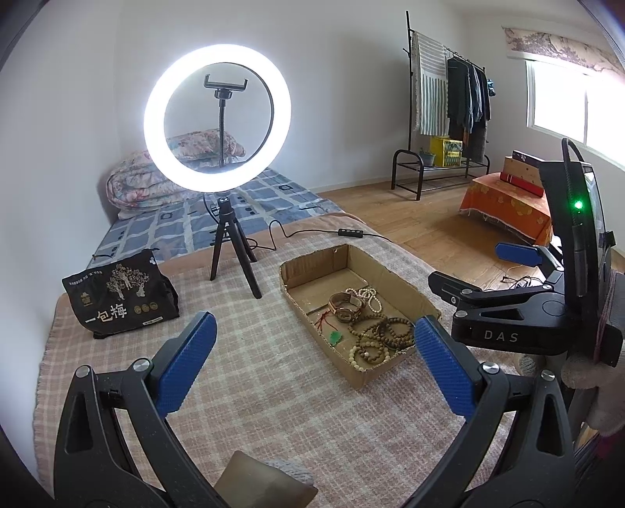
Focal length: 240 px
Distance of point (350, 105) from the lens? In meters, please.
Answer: Seen from the camera, point (350, 105) lies at a depth of 1.750 meters.
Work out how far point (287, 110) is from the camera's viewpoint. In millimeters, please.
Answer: The z-distance from the camera to point (287, 110) is 383 millimeters.
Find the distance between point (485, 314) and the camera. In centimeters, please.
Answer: Point (485, 314) lies at roughly 10.7 centimeters from the camera.
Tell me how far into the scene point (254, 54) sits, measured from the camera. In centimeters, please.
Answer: The distance from the camera to point (254, 54) is 28.7 centimeters.
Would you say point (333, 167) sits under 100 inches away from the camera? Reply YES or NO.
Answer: YES
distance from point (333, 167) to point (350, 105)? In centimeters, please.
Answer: Taking depth into account, point (333, 167) and point (350, 105) are 56.9 centimeters apart.
